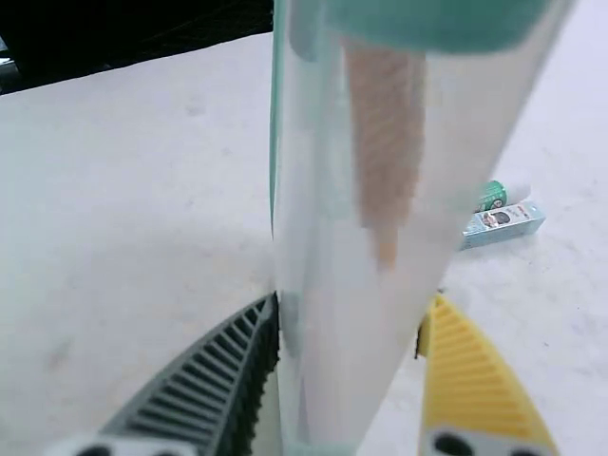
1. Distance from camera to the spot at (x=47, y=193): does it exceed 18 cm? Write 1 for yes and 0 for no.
1
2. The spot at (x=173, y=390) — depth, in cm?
8.8 cm
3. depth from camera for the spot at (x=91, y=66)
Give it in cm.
62.8 cm
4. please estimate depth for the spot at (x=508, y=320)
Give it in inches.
9.7 in
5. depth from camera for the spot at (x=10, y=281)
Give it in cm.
27.3 cm
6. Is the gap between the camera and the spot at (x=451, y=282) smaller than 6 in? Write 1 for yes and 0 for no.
0
